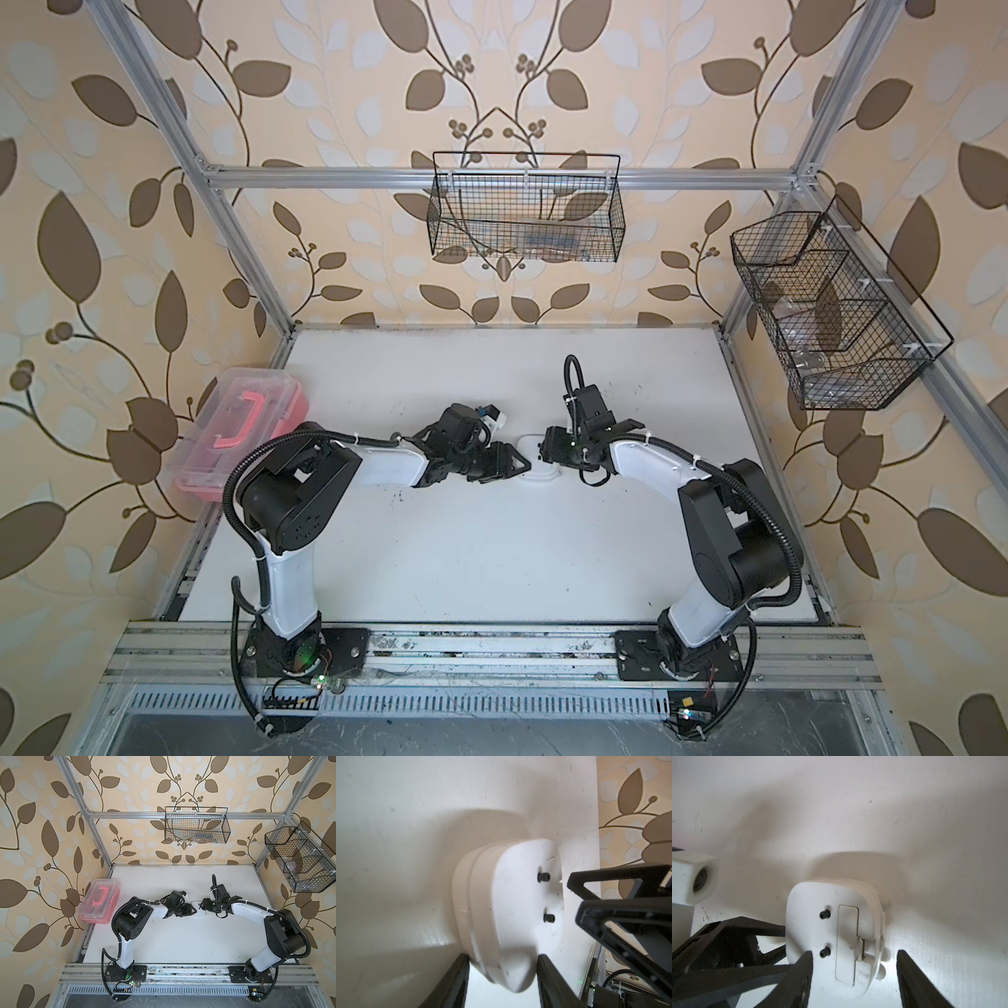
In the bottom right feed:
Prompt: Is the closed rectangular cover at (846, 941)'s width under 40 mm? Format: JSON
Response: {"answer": true}

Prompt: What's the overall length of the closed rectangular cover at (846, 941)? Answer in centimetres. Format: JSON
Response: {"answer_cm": 6}

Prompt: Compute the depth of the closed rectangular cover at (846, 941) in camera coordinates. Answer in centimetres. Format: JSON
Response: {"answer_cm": 10}

